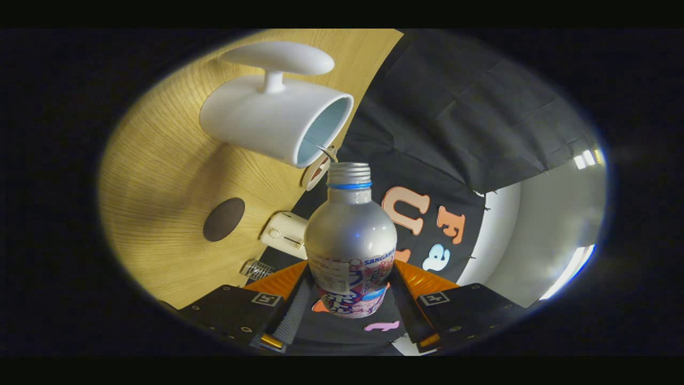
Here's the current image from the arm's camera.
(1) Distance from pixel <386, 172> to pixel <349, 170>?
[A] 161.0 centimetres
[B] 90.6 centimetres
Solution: [B]
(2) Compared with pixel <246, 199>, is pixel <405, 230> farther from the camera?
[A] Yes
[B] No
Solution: [A]
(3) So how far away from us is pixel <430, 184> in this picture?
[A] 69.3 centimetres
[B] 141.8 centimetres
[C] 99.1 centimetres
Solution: [C]
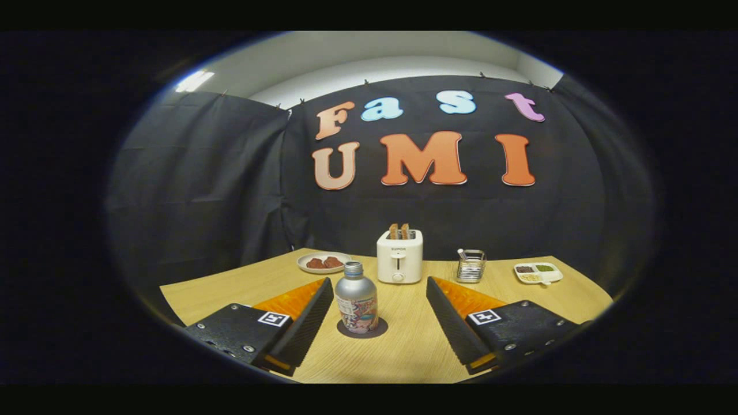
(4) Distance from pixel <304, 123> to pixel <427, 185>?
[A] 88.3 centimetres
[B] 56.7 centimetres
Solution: [A]
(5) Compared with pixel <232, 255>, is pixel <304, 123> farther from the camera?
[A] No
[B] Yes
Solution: [B]
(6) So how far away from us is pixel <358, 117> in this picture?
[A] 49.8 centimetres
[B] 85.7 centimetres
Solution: [B]
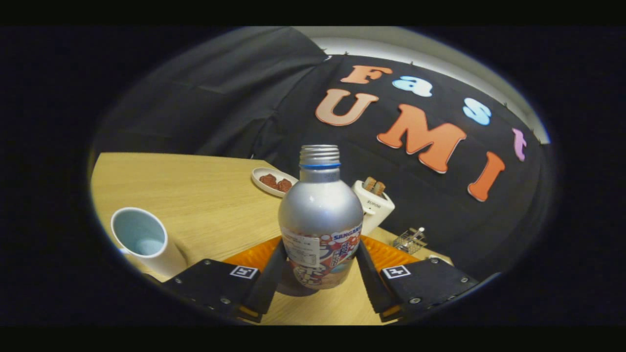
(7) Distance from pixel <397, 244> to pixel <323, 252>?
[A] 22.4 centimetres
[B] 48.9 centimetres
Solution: [B]
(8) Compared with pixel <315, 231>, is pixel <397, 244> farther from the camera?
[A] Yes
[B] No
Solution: [A]
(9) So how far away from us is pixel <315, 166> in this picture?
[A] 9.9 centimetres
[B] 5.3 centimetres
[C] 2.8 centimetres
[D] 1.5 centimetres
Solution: [A]
